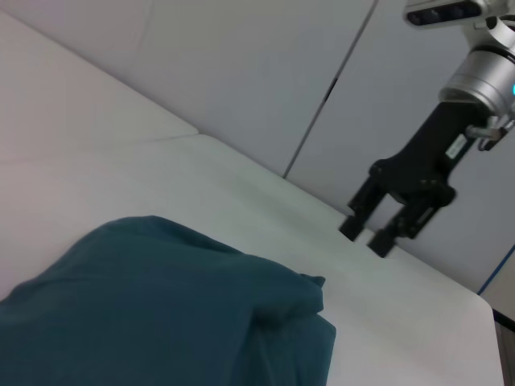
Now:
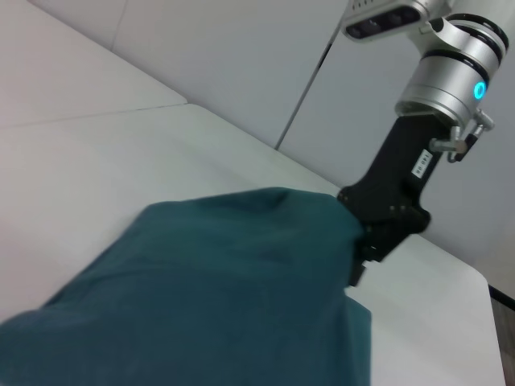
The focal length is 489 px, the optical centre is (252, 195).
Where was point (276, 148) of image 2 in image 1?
[284, 177]
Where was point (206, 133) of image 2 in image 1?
[216, 163]
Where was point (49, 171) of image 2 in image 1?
[69, 200]
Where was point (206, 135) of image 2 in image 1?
[216, 164]
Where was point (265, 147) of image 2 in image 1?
[272, 175]
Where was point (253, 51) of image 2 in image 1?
[262, 84]
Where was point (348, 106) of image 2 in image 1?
[354, 137]
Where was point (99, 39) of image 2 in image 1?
[115, 73]
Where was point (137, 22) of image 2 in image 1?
[152, 57]
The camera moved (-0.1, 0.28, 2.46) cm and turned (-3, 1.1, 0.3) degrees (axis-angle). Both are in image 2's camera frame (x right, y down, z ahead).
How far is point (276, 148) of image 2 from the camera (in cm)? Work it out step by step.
Same point in image 1: (284, 177)
Lens distortion: small
Without the rotation = (284, 177) rotated by (3, -1.1, -0.3) degrees = (275, 151)
Disparity in y = 151 − 148 = 3 px, too small to triangulate
Depth ≈ 87.9 cm
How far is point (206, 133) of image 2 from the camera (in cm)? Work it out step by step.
Same point in image 1: (216, 163)
Lens distortion: small
Without the rotation = (216, 163) rotated by (3, -1.1, -0.3) degrees = (206, 137)
Disparity in y = 137 − 133 = 4 px, too small to triangulate
Depth ≈ 78.8 cm
